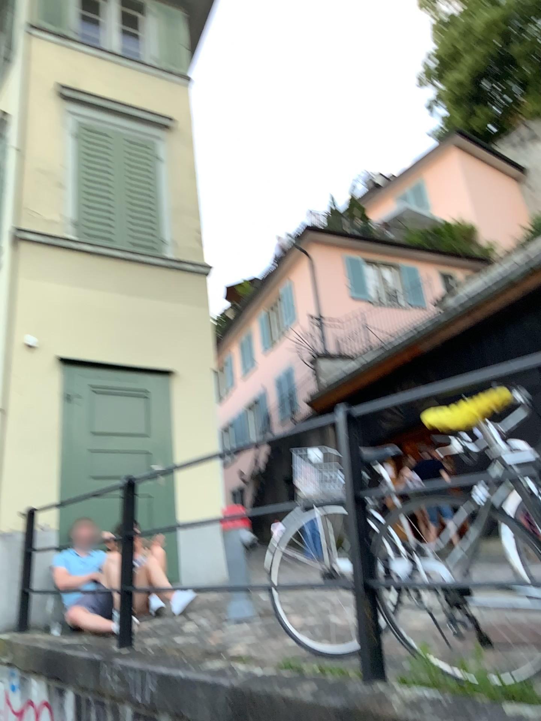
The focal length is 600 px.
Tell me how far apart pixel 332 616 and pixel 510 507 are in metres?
2.15

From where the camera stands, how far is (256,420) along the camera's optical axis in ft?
8.99

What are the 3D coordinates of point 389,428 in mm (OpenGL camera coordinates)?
(441, -278, -2215)

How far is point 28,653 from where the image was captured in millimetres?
3770

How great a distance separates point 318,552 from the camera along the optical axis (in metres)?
2.97

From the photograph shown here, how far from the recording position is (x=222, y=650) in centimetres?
357

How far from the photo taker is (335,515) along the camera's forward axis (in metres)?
2.98

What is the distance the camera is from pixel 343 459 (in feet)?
9.41

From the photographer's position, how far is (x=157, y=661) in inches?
109

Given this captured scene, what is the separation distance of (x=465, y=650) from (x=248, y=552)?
169cm

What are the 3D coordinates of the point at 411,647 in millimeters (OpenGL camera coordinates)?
(497, -1031, -2098)

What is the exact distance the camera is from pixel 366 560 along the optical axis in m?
2.79

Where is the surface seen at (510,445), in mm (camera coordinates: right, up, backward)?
(733, -281, -1829)

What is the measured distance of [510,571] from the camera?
2.62 metres

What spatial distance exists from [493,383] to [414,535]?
3.12 feet
